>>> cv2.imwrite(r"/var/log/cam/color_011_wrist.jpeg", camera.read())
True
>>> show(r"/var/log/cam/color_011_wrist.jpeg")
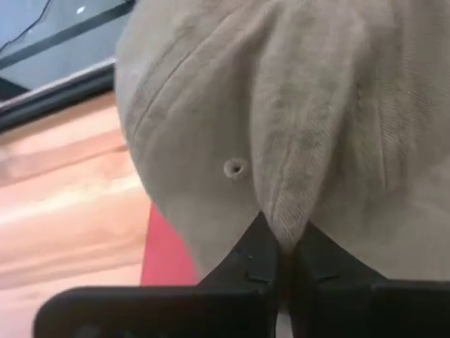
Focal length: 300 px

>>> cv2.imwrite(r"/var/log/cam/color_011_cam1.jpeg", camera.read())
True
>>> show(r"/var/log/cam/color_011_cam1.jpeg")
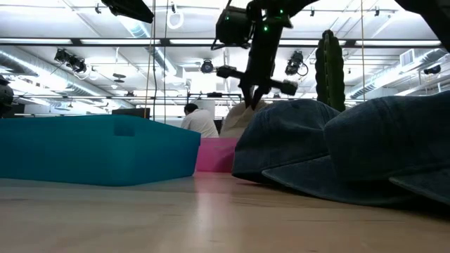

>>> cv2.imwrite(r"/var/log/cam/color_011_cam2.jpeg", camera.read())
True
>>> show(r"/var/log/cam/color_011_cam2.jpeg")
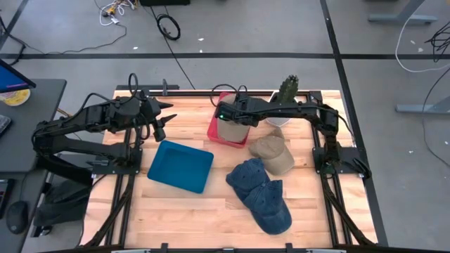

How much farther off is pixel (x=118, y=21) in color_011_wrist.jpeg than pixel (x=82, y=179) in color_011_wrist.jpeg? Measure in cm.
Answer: 128 cm
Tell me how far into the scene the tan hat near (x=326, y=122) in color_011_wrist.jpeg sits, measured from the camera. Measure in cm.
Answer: 9 cm
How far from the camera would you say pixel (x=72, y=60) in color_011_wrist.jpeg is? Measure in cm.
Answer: 168 cm
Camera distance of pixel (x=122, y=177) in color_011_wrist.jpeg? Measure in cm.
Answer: 31 cm
